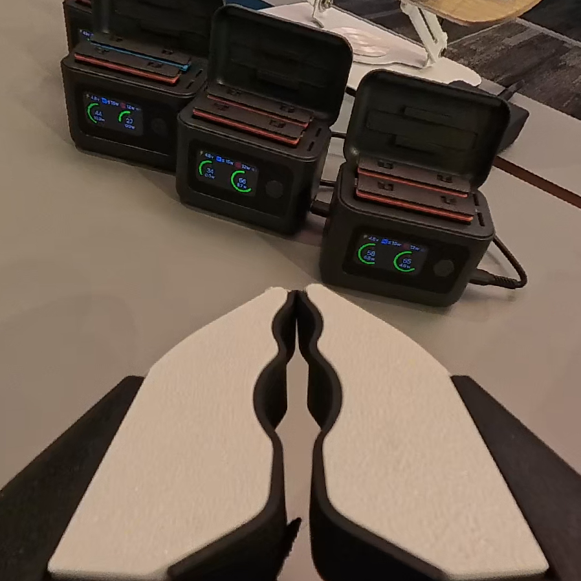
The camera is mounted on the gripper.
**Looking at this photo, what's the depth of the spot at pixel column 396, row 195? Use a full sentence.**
The camera sees the spot at pixel column 396, row 195 at a depth of 9.5 in.

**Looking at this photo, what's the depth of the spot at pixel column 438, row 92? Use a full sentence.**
The camera sees the spot at pixel column 438, row 92 at a depth of 10.2 in.

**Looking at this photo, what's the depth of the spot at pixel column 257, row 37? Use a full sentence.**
The camera sees the spot at pixel column 257, row 37 at a depth of 11.3 in.

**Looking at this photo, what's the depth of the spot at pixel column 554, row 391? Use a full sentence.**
The camera sees the spot at pixel column 554, row 391 at a depth of 9.6 in.

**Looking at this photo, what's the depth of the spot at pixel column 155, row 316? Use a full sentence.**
The camera sees the spot at pixel column 155, row 316 at a depth of 9.3 in.

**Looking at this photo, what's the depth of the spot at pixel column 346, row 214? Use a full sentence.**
The camera sees the spot at pixel column 346, row 214 at a depth of 9.4 in.

